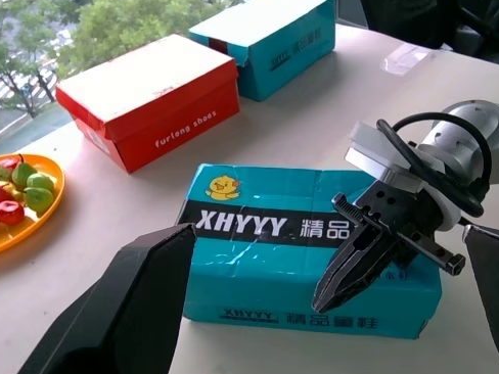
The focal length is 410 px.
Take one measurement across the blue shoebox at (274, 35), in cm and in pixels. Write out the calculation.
Real size ≈ 14.9 cm
Edges: (248, 0), (301, 72)
Size in pixels = √((301 − 248)² + (72 − 0)²) = 89 px
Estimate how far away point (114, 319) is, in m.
0.062
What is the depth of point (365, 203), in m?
0.285
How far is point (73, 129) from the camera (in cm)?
62.7
